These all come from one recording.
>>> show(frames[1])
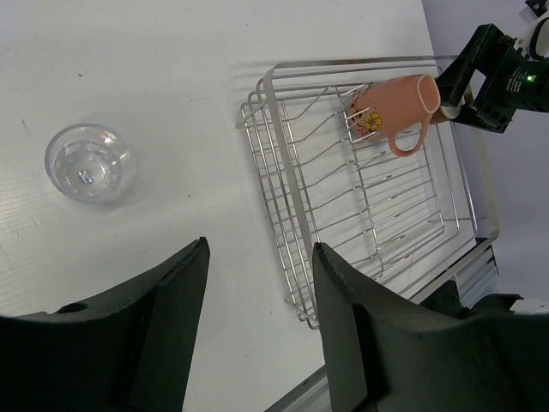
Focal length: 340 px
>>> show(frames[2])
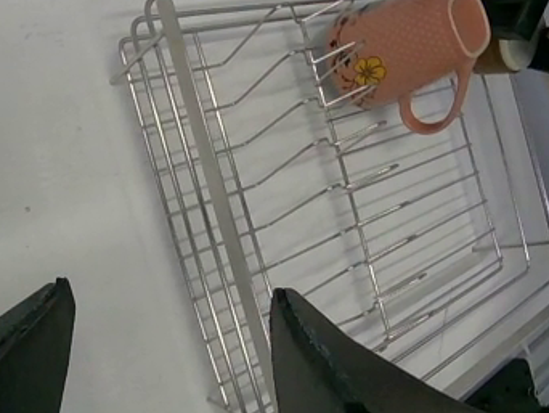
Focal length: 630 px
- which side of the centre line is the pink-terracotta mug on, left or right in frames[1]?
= right
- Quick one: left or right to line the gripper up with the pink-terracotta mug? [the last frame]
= right
